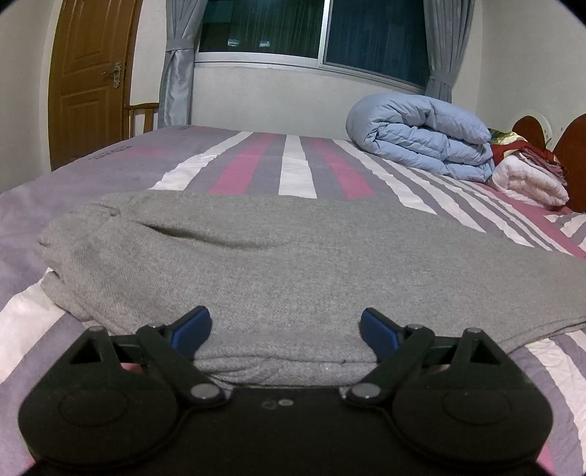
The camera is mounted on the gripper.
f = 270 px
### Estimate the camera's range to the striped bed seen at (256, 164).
Approximately 50.6 centimeters.

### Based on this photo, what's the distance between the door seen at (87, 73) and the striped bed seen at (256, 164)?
About 177.3 centimeters apart.

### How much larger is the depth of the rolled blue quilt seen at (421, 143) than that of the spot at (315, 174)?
The rolled blue quilt seen at (421, 143) sits 29.5 centimeters further back.

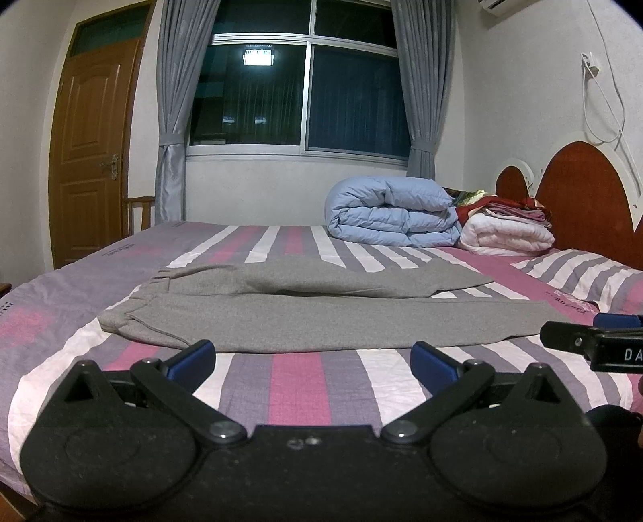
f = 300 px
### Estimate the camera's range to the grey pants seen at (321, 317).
Approximately 44.9 centimeters.

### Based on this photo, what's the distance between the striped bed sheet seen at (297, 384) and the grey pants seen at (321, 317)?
About 17.4 centimeters apart.

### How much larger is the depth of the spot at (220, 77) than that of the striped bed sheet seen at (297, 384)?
The spot at (220, 77) sits 138.4 centimeters further back.

